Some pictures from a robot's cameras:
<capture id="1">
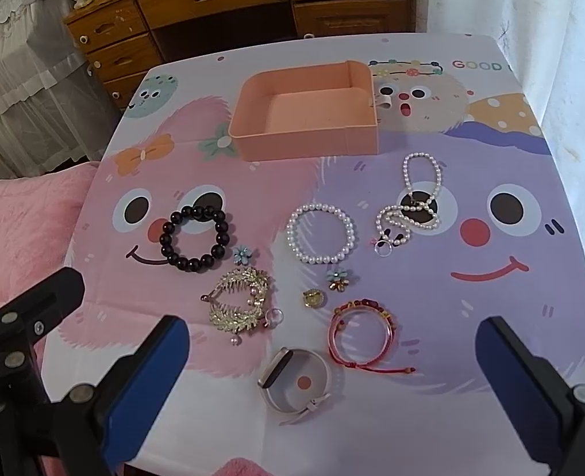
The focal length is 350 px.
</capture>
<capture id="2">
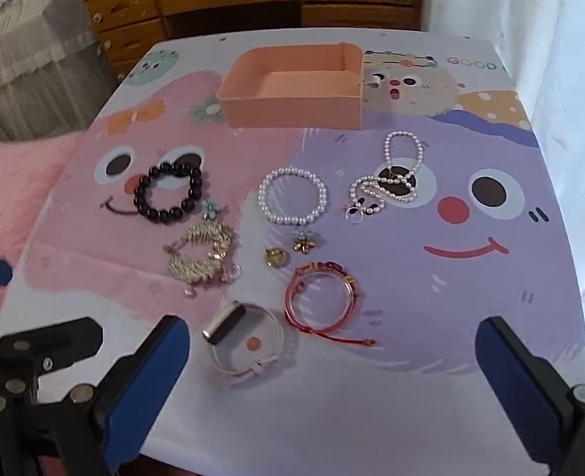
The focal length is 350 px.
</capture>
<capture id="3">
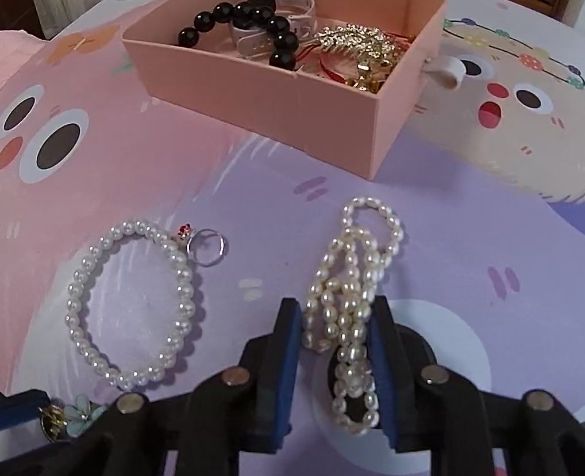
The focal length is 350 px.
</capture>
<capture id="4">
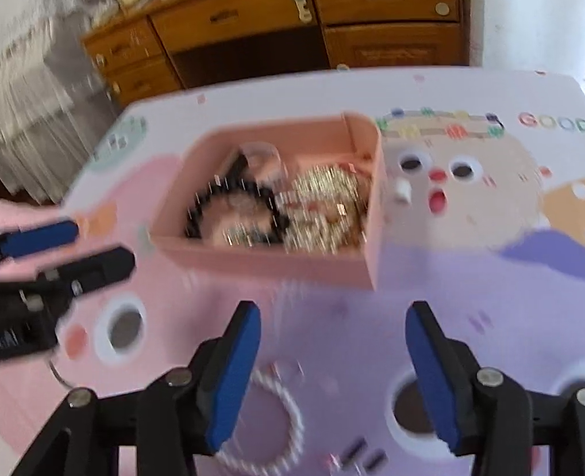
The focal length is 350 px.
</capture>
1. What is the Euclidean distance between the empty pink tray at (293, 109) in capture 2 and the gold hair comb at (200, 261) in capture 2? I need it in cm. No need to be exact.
About 20 centimetres, straight-line.
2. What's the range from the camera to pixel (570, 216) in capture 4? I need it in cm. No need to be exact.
Looks like 21 centimetres.
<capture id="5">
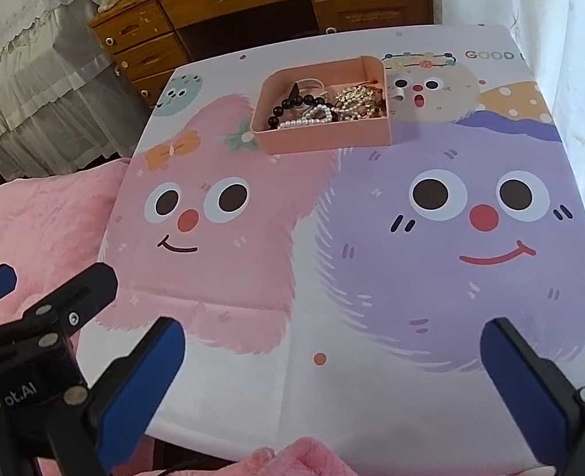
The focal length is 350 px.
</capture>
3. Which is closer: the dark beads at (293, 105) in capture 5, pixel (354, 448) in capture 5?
Pixel (354, 448) in capture 5 is closer to the camera.
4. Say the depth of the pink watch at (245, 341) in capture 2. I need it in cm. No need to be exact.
Its depth is about 29 centimetres.
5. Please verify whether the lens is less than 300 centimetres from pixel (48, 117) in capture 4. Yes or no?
Yes
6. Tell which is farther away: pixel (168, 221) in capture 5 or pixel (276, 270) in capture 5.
Pixel (168, 221) in capture 5 is the more distant one.
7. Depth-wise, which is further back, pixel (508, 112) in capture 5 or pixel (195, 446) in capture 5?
I think pixel (508, 112) in capture 5.
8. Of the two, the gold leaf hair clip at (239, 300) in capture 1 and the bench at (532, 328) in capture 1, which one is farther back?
The gold leaf hair clip is the farther one.
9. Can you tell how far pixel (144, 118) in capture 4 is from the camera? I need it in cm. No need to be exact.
49 centimetres.
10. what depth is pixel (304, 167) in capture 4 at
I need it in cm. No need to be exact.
Estimated at 32 centimetres.
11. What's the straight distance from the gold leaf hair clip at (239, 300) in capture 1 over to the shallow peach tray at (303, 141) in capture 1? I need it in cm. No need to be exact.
About 19 centimetres apart.
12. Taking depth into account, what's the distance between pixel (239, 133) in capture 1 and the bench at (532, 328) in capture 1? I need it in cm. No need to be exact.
roughly 40 centimetres
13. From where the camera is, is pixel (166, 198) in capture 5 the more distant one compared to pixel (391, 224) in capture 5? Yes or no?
Yes
